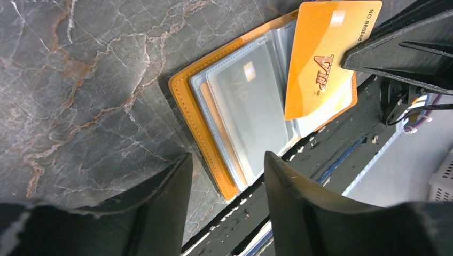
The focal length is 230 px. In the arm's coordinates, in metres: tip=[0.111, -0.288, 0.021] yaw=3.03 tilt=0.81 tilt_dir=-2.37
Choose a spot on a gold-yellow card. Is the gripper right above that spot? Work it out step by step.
Gold-yellow card: at (335, 22)
Where the gripper would land: (222, 154)
Offset right in the image ≈ 0.072 m
Offset up in the image ≈ 0.084 m
Image right, in the arm's axes = (cos(yaw), sin(yaw)) = (cos(3.03), sin(3.03)) = (-0.994, 0.111)
Image up, in the arm's axes = (-sin(yaw), cos(yaw)) = (-0.111, -0.994)
Move = offset right · image right + offset up · image up = 0.072 · (-0.994, 0.111) + 0.084 · (-0.111, -0.994) = (-0.081, -0.076) m
Goal = tip + move = (0.111, -0.288) + (-0.081, -0.076) = (0.030, -0.364) m
Distance to move = √((-0.081)² + (-0.076)²) = 0.111 m
Lined up (within 0.02 m)? 0.111 ≥ 0.02, so no
